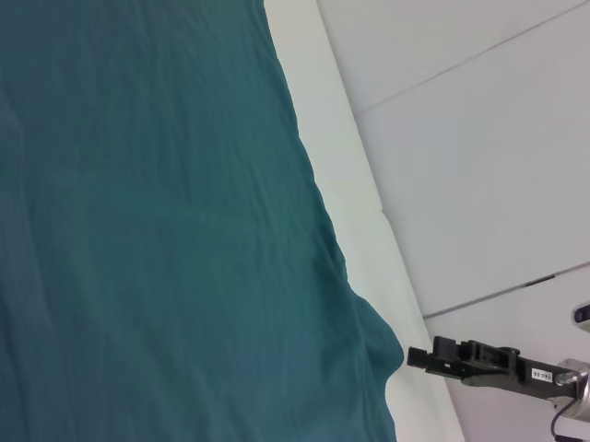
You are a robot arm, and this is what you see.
the spot at pixel (195, 65) depth from viewpoint (cm)	46
3D dist the spot at pixel (136, 348) to the spot at pixel (195, 65) (cm)	27
the spot at pixel (158, 320) depth (cm)	29
viewer distance to the spot at pixel (283, 151) (cm)	57
the spot at pixel (367, 33) observed depth (cm)	101
depth reading for the spot at pixel (17, 96) (cm)	26
the spot at pixel (158, 320) → the spot at pixel (253, 331) length (cm)	10
